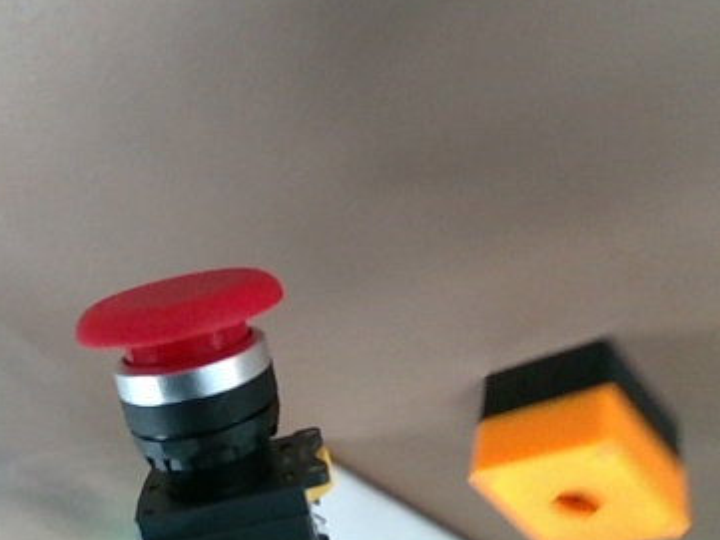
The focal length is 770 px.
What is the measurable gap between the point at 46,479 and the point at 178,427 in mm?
575

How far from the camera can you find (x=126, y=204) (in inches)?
15.38

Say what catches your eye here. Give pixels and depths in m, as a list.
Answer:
- red button [196, 381]: 0.137 m

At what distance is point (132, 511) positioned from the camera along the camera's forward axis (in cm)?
64.7

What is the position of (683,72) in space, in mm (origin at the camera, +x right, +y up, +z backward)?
(115, 70, -288)

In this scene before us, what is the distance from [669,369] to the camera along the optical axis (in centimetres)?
39.2

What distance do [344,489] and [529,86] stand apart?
0.30 m

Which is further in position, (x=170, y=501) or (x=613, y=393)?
(x=613, y=393)

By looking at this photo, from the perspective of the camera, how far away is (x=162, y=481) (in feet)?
0.49

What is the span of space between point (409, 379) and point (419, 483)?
0.352 feet

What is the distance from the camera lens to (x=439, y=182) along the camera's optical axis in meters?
0.34

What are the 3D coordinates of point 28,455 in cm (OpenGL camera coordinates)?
(-27.6, -15.5, -61.6)

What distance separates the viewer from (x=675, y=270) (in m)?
0.35

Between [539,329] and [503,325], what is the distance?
0.02 m

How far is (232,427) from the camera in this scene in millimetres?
142

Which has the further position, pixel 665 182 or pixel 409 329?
pixel 409 329

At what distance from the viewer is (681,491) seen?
382mm

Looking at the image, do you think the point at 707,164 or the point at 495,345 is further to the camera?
the point at 495,345
